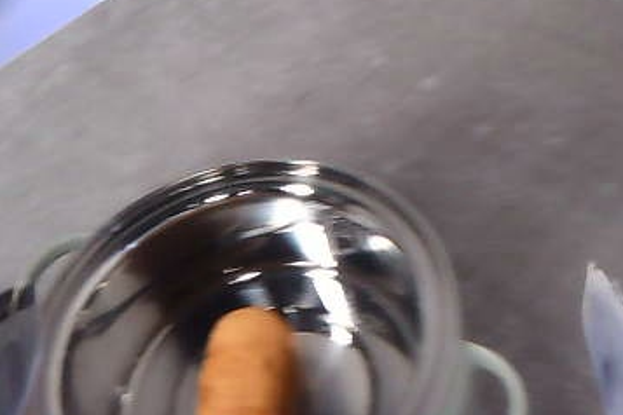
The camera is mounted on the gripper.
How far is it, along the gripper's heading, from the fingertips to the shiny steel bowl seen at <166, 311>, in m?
0.334
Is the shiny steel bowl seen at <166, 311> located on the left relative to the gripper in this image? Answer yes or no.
yes
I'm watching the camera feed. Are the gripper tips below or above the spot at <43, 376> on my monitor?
above
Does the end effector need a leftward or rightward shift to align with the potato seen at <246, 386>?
left
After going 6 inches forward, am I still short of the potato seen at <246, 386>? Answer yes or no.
yes
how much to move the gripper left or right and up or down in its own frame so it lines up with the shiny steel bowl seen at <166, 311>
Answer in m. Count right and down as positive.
[-0.101, 0.215]
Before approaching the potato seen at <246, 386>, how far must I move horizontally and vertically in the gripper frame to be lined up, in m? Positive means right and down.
[-0.039, 0.202]
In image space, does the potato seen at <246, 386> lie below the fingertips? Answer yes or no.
yes
